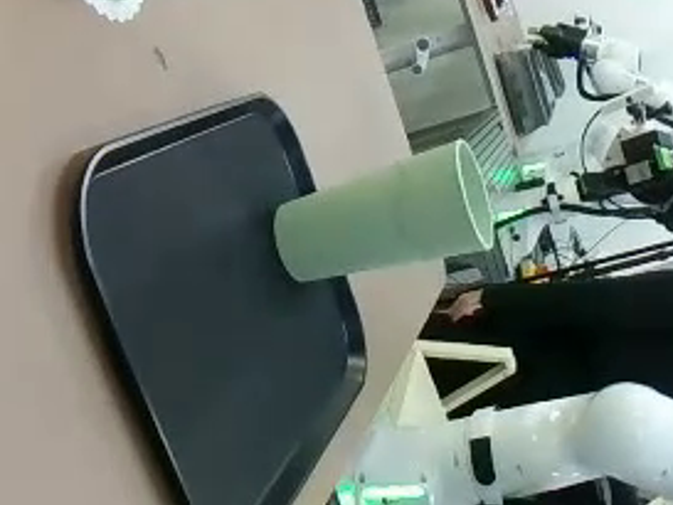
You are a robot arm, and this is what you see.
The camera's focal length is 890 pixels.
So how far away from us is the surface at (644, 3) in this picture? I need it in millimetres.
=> 2943mm.
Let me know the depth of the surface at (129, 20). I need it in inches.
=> 22.4in.
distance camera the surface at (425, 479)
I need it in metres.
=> 1.040m.
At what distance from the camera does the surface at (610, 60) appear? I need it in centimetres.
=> 232.0cm.
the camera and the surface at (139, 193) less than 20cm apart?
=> No.
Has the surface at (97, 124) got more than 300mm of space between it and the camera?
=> Yes.
